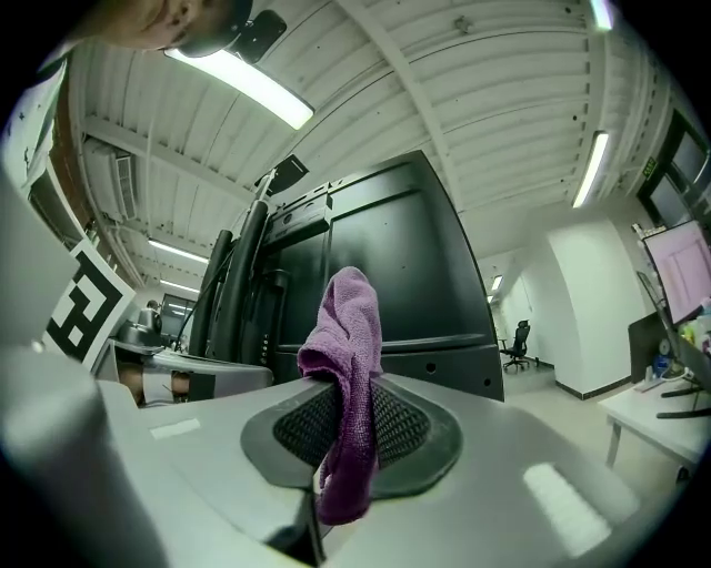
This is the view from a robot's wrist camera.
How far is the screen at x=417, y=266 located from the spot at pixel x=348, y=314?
My estimate is 0.200 m.

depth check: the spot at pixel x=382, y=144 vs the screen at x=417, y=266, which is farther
The spot at pixel x=382, y=144, it's more distant.

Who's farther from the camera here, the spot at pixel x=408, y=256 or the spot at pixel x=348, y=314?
Probably the spot at pixel x=408, y=256.

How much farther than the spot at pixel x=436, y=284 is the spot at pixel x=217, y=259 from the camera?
My estimate is 0.195 m.

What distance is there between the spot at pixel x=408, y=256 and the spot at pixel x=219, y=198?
The distance is about 2.556 m.

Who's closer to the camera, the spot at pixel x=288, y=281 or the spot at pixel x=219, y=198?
The spot at pixel x=288, y=281 is closer.

